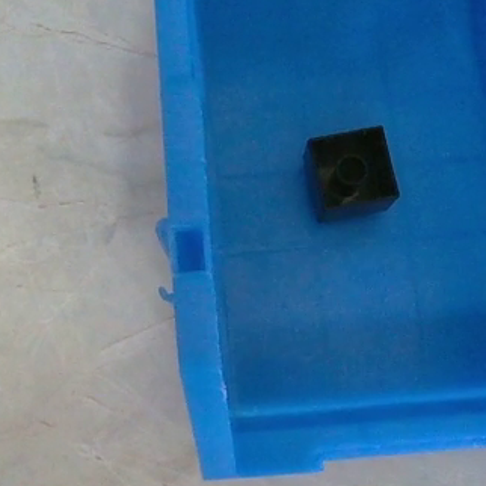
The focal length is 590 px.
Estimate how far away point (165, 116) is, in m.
0.165
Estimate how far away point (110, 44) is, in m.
0.281
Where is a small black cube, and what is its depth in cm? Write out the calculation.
Location: (352, 175)
Endpoints: (309, 182), (391, 166)
Span in pixels = √((391 − 309)² + (182 − 166)²) = 84 px
True span ≈ 3.4 cm
Distance from the camera = focal length × true span ÷ span in pixels = 590 × 3.4 ÷ 84 = 23.9 cm
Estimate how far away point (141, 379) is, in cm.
25.9
